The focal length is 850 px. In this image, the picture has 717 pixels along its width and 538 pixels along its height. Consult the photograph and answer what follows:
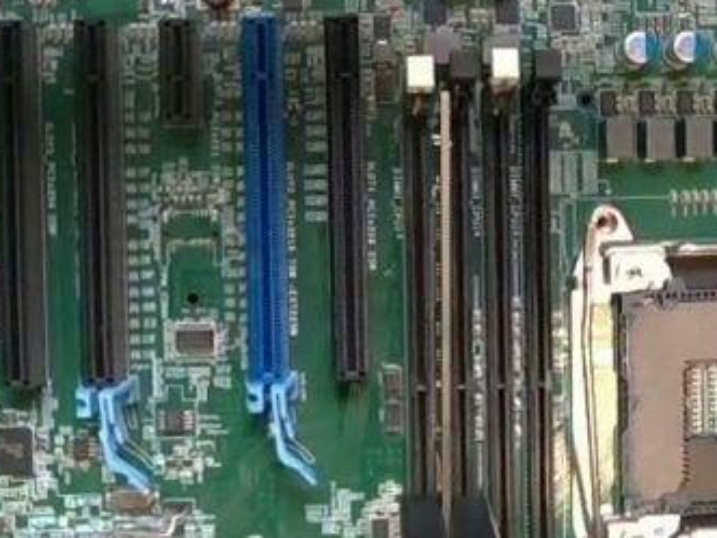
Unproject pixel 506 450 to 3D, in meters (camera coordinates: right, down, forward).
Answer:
(0.039, 0.047, 0.224)

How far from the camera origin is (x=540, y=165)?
216 millimetres

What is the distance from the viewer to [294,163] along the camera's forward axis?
0.718 feet

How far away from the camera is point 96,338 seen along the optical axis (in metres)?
0.217

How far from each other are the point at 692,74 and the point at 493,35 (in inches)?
2.14

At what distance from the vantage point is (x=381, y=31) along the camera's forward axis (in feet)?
0.708

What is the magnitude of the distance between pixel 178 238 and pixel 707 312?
0.140 m

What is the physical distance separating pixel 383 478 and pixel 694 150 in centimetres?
11.7

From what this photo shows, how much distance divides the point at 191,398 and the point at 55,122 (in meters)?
0.079

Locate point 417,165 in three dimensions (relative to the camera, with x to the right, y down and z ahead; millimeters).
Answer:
(15, -27, 217)

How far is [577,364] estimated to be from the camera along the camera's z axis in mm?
223

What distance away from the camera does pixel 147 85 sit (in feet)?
0.709

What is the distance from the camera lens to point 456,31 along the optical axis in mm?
217

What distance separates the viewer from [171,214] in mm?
219

